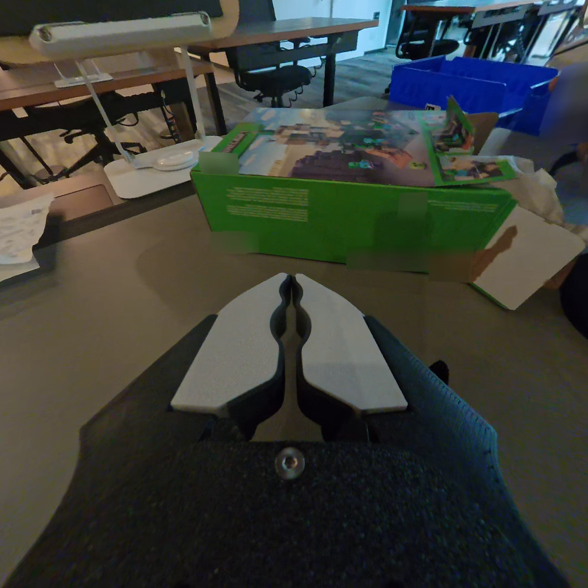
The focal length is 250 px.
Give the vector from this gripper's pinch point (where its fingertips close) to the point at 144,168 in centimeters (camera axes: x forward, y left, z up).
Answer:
(28.9, 26.1, 21.1)

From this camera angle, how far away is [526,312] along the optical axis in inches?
8.68

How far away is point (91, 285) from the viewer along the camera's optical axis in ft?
0.866

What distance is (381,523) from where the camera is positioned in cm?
4.2

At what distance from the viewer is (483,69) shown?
624 millimetres

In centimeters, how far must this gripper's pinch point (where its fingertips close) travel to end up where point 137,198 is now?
35.7

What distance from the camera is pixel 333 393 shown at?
0.067m

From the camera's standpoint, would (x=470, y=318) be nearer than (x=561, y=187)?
Yes

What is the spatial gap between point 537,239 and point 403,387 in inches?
7.50

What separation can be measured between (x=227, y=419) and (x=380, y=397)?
40 millimetres

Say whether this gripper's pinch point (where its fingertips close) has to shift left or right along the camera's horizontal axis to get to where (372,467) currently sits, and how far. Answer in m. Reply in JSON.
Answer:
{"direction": "right", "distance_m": 0.017}

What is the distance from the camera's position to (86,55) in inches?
11.57

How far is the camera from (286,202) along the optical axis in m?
0.224

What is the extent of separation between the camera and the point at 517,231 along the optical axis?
0.186 meters

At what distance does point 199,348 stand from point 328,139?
0.256 metres

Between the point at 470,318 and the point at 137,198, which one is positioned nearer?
the point at 470,318

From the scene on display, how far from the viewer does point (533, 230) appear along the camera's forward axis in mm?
177

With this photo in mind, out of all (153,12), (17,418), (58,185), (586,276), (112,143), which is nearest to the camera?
(17,418)

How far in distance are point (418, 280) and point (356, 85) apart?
454.5 centimetres

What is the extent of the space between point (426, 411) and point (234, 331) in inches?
2.45

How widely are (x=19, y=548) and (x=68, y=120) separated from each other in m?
1.793

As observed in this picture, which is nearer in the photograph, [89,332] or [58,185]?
[89,332]

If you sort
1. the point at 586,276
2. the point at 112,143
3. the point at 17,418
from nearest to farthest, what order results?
the point at 17,418 < the point at 586,276 < the point at 112,143

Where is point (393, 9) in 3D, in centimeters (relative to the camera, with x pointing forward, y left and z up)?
(466.2, -187.8, 537.3)

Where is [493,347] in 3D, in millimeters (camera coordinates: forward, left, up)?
(201, -163, -43)

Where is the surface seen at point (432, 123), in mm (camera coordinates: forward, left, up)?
(267, -150, 184)

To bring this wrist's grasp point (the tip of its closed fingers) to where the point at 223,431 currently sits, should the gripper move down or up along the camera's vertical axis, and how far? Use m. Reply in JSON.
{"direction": "down", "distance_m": 0.041}
